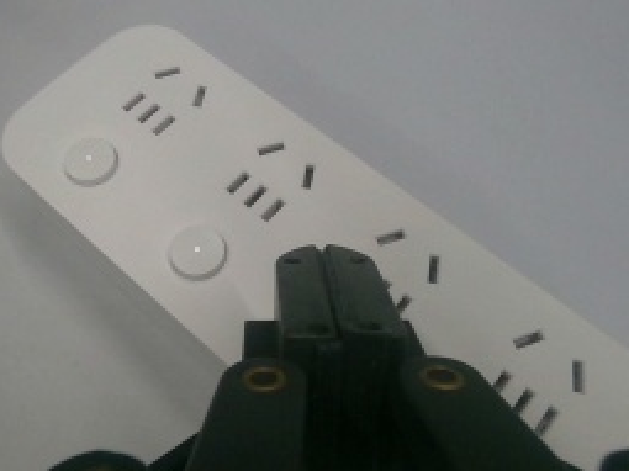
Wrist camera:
Depth of the strip at 149,171 from the viewer? Tell me briefly.
Answer: Looks like 0.149 m.
Depth of the spot at 578,171 from the viewer? Tell me briefly.
Answer: Looks like 0.200 m.
Depth of the spot at 302,186 from the viewer? Tell me briefly.
Answer: Looks like 0.150 m.
Depth of the spot at 543,168 from the viewer? Tell me briefly.
Answer: Looks like 0.199 m.
Depth of the spot at 474,430 from the viewer? Tell me briefly.
Answer: Looks like 0.062 m.
